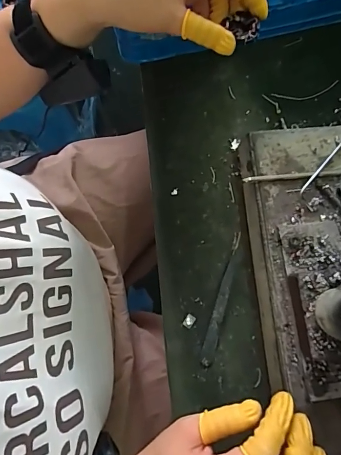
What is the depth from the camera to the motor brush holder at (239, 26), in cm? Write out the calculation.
Edges: (222, 23), (260, 23)
Physical span parallel to the image plane ≈ 3.1 cm
Apparent span = 260 - 222 = 38 px
Focal length ≈ 370 px
Distance = focal length · physical span / apparent span = 370 · 3.1 / 38 = 30.2 cm
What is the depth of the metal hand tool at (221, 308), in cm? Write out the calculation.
Edges: (238, 232), (204, 368)
Physical span parallel to the image plane ≈ 12.9 cm
Apparent span = √((238 - 204)² + (368 - 232)²) = 140 px
Distance = focal length · physical span / apparent span = 370 · 12.9 / 140 = 34.1 cm
